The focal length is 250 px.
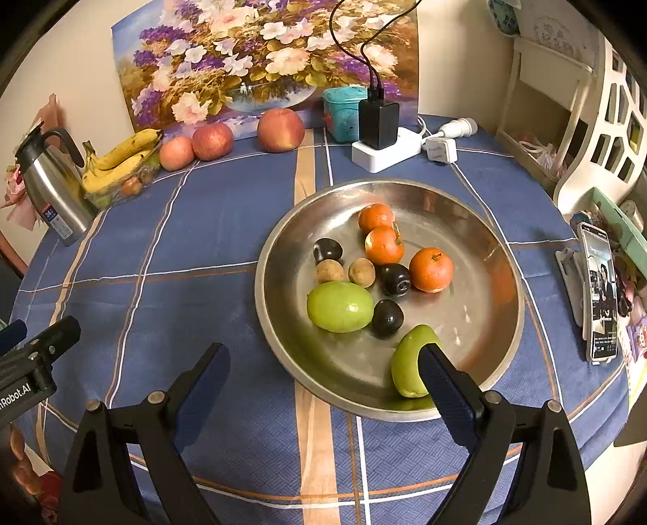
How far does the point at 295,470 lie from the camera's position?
13.8 cm

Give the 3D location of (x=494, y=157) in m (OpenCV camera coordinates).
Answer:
(0.324, -0.226, 0.342)

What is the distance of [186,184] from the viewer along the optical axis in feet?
1.11

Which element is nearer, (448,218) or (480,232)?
(480,232)

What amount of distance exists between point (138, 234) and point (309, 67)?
39.4 centimetres

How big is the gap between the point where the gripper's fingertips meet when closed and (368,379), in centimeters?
6.9

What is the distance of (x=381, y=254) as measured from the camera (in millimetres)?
208

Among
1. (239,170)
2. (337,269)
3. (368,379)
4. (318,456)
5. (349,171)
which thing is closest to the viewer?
(318,456)

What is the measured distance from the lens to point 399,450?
0.14 meters

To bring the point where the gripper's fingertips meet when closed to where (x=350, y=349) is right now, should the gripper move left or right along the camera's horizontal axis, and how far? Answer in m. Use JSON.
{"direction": "right", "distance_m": 0.021}

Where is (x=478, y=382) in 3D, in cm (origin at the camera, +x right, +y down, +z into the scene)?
(10.9, 7.3, 13.7)

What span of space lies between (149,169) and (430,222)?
0.47 metres

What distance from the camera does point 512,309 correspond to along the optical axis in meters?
0.16

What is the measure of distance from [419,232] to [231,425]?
0.25 meters

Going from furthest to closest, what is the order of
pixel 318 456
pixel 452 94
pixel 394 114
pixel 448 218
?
pixel 452 94
pixel 394 114
pixel 448 218
pixel 318 456

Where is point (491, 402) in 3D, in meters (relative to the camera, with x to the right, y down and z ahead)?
(0.057, 0.042, 0.061)

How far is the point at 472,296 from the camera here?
0.20m

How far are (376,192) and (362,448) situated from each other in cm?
24.3

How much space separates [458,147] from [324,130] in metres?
0.25

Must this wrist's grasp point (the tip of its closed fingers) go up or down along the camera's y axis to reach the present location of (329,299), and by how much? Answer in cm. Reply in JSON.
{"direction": "up", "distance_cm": 2.0}

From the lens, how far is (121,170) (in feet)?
1.02

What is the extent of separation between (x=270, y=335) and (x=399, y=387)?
0.313ft

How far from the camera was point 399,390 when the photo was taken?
5.90 inches

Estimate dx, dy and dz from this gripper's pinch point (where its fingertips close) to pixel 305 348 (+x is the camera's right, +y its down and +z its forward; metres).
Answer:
(-0.013, 0.017, 0.053)

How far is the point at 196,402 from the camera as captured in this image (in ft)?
0.23
